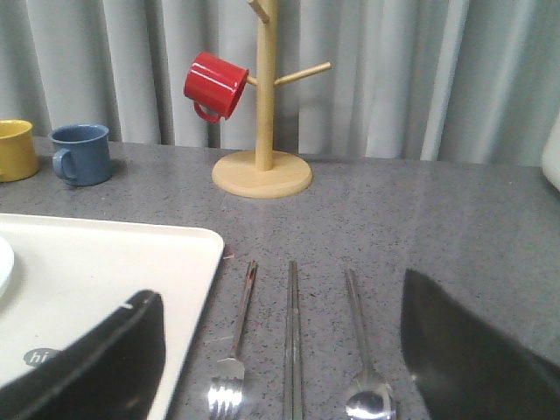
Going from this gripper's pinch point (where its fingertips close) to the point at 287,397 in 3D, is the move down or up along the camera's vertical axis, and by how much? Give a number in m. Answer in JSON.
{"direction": "down", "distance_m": 0.112}

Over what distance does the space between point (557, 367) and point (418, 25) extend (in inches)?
25.32

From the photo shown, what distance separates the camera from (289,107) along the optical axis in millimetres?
715

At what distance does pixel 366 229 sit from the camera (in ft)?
1.71

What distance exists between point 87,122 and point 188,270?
44.8 cm

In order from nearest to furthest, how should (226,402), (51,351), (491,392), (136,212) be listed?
(491,392) < (226,402) < (51,351) < (136,212)

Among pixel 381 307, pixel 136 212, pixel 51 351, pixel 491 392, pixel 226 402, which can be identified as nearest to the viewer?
pixel 491 392

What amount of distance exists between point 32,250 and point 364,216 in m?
0.38

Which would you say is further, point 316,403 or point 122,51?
point 122,51

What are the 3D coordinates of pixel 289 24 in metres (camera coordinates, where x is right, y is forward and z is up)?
(0.018, 0.648, 0.263)

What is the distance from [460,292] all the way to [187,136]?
501 mm

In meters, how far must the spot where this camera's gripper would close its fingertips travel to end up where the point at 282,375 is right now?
0.24

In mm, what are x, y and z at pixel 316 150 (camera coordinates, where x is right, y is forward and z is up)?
(66, 726, 84)

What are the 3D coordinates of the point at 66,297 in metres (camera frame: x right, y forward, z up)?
(-0.193, 0.398, -0.089)

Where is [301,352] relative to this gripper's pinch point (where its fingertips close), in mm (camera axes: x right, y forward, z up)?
(17, 236, -92)

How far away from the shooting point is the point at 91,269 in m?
0.43

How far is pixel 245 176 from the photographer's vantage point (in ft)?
2.00

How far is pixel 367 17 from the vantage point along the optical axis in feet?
2.06

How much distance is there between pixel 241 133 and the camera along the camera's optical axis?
0.74 m

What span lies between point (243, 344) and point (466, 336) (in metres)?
0.30

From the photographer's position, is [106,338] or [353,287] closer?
[106,338]

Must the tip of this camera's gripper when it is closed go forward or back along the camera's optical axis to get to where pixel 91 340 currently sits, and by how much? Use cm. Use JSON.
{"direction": "back", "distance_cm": 3.0}

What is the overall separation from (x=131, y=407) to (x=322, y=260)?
378 millimetres

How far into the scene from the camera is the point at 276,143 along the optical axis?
749 mm

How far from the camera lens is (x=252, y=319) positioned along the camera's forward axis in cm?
38.3

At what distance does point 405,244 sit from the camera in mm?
494

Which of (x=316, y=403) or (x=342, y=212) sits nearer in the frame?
(x=316, y=403)
